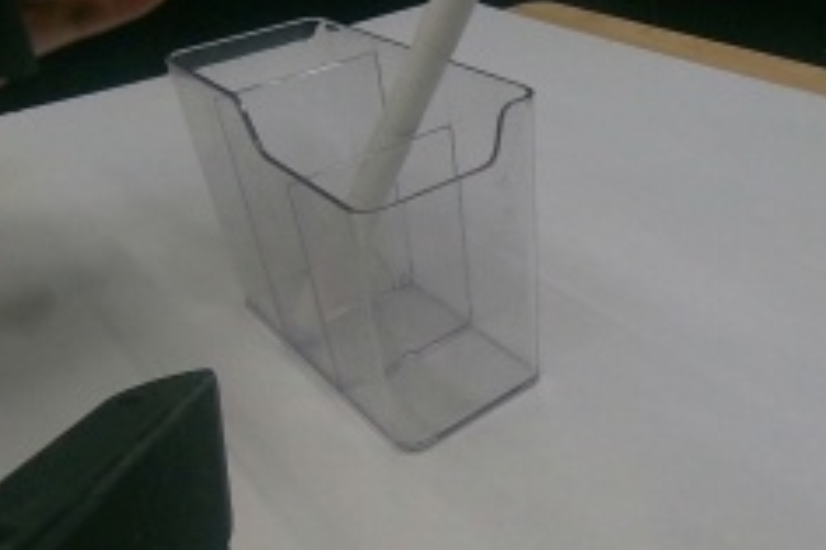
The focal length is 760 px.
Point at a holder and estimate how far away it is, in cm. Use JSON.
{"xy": [439, 317], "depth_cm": 22.2}
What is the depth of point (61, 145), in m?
0.476
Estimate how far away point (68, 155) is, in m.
0.462
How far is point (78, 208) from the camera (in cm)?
40.3
